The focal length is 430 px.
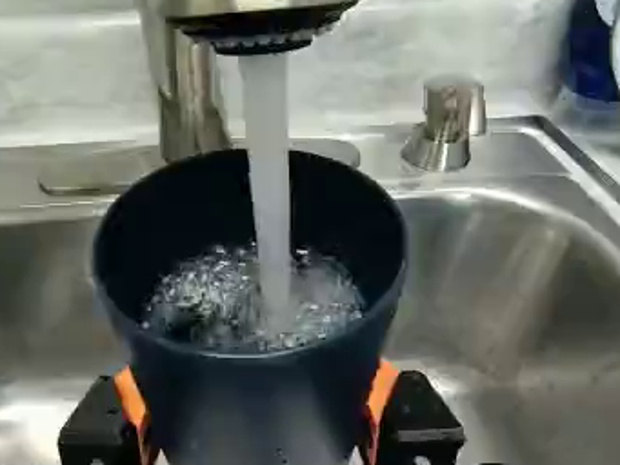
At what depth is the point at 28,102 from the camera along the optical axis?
14.89 inches

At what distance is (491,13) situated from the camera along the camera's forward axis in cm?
40.6

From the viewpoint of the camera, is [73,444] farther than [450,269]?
No

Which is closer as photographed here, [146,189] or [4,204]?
[146,189]

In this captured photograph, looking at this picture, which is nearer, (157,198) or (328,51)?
(157,198)

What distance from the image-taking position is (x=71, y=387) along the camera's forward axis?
388mm

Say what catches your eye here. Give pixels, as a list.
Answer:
- cup [266,440]

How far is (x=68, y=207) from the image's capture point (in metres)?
0.32

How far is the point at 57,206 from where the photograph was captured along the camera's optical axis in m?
0.32

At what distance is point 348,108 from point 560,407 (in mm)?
304

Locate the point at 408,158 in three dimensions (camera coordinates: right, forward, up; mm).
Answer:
(79, 381, 59)

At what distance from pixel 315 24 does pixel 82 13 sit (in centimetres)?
35.6

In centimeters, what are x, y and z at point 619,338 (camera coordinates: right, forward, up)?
(18.9, 28.8, -6.7)

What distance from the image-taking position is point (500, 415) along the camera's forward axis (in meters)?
0.39

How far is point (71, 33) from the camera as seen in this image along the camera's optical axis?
1.175 feet

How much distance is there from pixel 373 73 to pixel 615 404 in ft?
1.02

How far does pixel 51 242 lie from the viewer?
0.32 meters

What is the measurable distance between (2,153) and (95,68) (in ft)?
0.38
